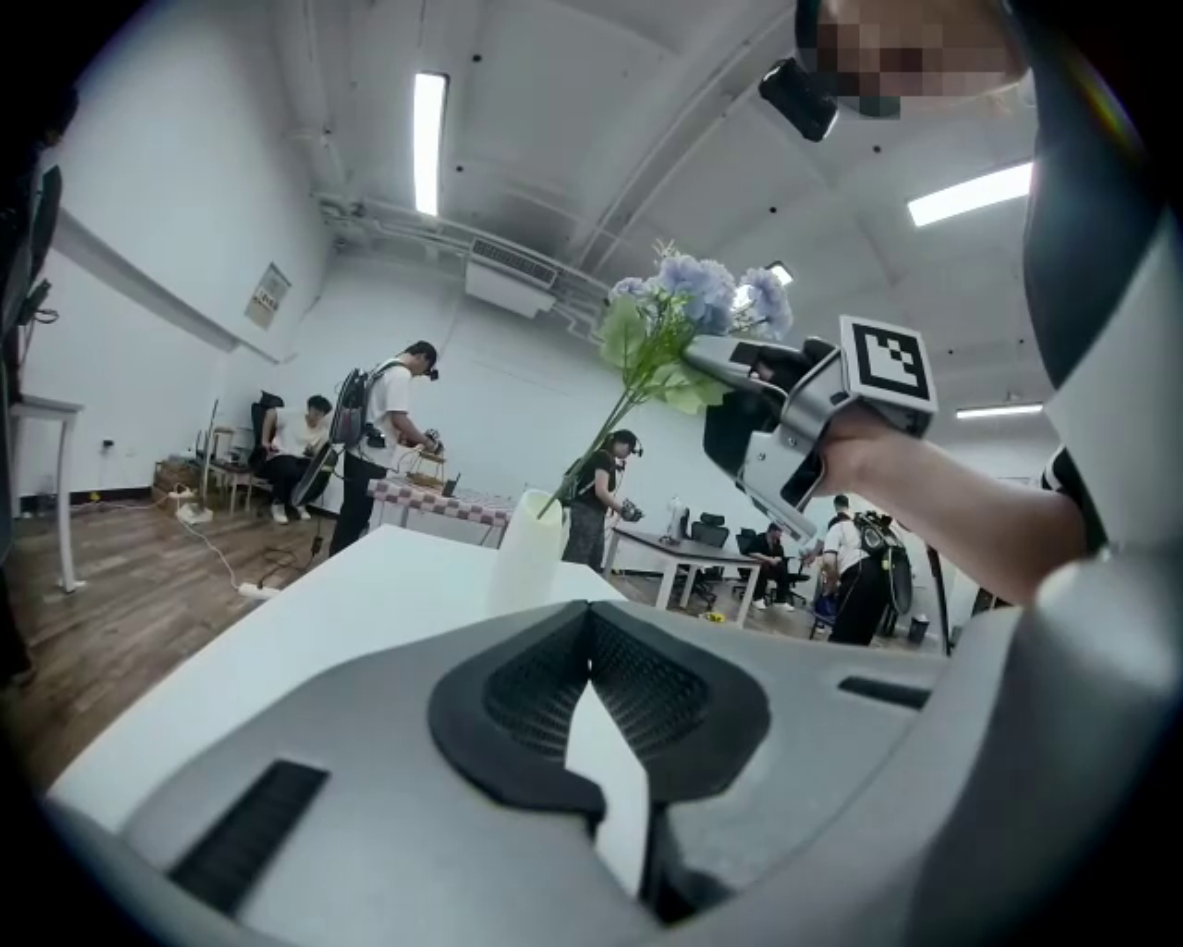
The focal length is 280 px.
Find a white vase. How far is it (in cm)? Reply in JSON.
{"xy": [531, 548], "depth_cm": 29.7}
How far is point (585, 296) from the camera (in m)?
2.929
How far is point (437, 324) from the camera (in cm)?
279.4
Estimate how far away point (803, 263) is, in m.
2.060
